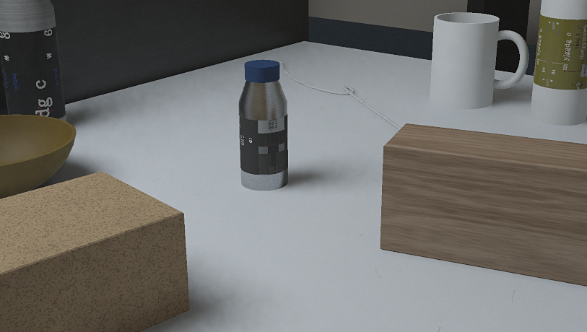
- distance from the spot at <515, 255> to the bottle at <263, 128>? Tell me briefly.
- The straight-line distance between the spot at <515, 255> and the bottle at <263, 128> is 239 millimeters.
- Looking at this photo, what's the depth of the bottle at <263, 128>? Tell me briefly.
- The camera sees the bottle at <263, 128> at a depth of 674 millimeters.
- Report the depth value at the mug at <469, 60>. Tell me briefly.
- The mug at <469, 60> has a depth from the camera of 905 millimeters.
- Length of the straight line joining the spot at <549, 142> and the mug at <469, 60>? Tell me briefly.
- The 3D distance between the spot at <549, 142> and the mug at <469, 60> comes to 363 millimeters.
